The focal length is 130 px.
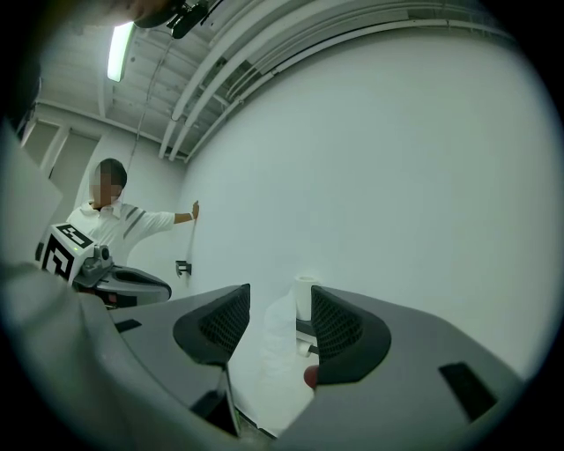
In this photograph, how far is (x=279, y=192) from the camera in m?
0.496

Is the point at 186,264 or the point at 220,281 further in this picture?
the point at 186,264

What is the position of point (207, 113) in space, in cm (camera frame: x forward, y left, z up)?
(130.9, 96.2, 142.7)

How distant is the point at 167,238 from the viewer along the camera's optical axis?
1.614 metres

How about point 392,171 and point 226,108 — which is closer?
point 392,171

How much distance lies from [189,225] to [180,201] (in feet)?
2.811

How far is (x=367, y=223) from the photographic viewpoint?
0.296m

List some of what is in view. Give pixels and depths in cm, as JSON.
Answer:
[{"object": "roll", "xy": [306, 295], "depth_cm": 30.3}]

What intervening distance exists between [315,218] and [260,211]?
0.243m

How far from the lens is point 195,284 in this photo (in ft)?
2.794

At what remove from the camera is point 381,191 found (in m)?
0.286

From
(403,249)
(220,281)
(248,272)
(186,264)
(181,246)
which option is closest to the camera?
(403,249)

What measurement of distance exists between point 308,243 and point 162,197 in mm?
2310

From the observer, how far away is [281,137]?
560 mm

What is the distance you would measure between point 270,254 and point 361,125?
53.8cm

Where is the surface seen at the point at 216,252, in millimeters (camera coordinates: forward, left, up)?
(710, 373, -172)

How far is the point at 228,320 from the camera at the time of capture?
0.246ft

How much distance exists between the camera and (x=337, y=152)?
1.240 ft
